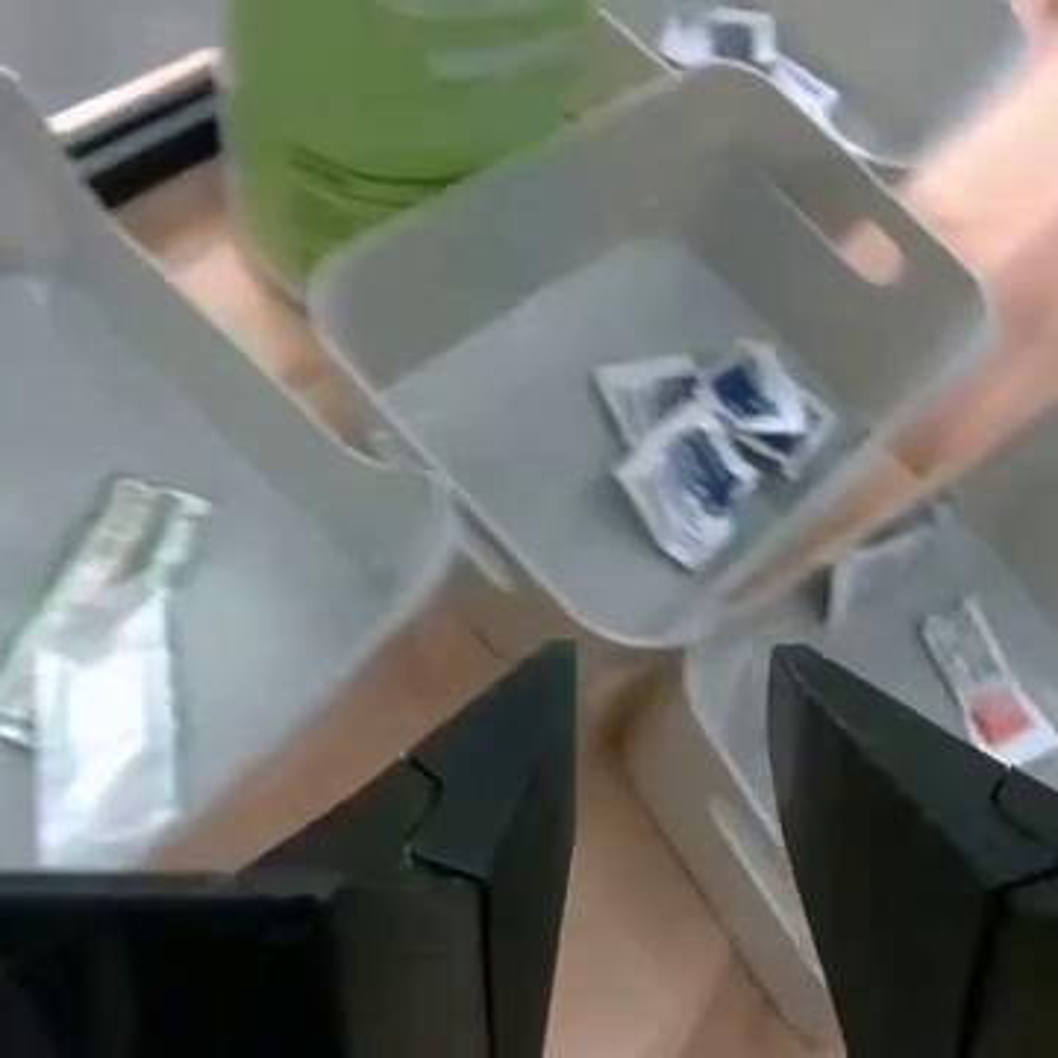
would the small white packet seen at (689,480) be more than 3 centimeters across
True or false? True
Distance of the small white packet seen at (689,480) from the lens? 33.7 centimeters
